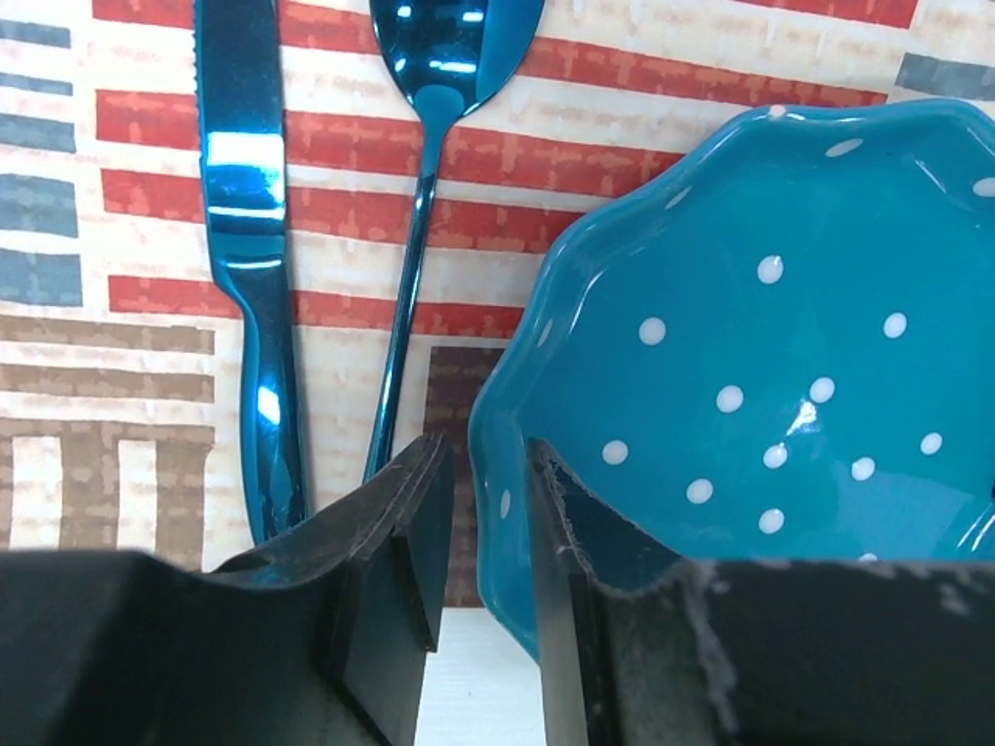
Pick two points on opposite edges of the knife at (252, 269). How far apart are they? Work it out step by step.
True span ≈ 1.9 cm
Edges: (212, 272), (286, 268)
Span in pixels = √((286 − 212)² + (272 − 268)²) = 74 px
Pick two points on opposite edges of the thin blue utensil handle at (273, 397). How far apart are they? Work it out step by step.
True span ≈ 1.5 cm
Edges: (240, 402), (297, 394)
Span in pixels = √((297 − 240)² + (402 − 394)²) = 58 px
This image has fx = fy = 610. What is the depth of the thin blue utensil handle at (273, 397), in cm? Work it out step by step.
Distance = focal length × true span ÷ span in pixels = 610 × 1.5 ÷ 58 = 15.8 cm
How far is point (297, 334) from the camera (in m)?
0.164
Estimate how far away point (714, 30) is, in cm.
15.4
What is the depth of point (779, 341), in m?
0.176
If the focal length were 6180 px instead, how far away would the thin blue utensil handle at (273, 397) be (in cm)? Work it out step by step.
Distance = focal length × true span ÷ span in pixels = 6180 × 1.5 ÷ 58 = 159.8 cm
